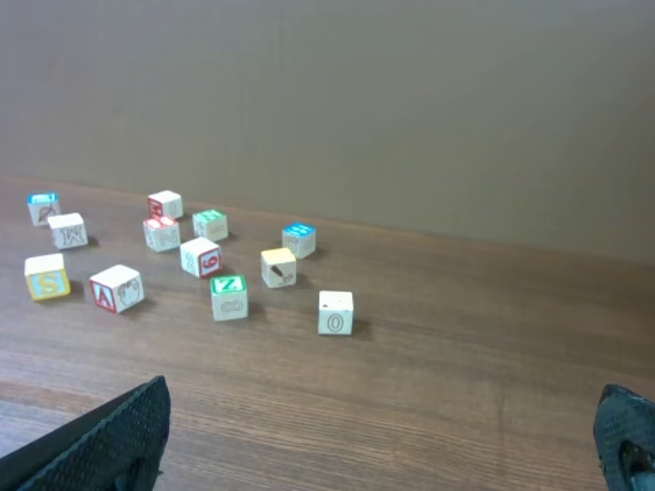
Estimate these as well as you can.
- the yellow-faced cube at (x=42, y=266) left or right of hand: left
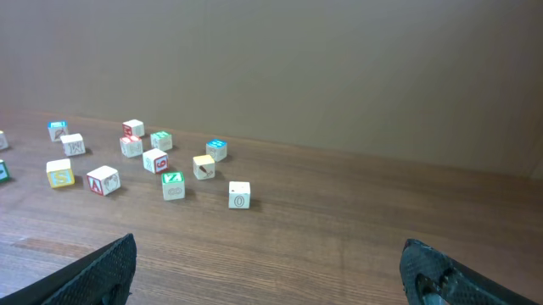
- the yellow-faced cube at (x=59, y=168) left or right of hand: left
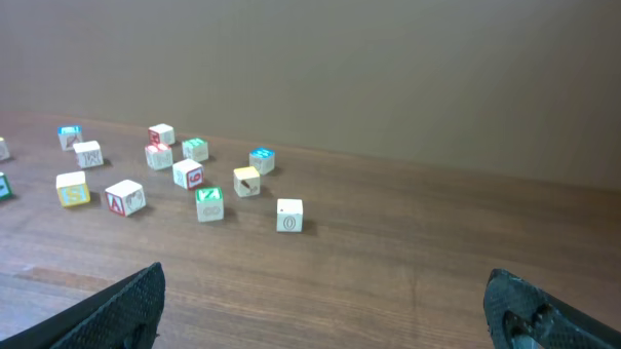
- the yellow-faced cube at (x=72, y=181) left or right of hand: left
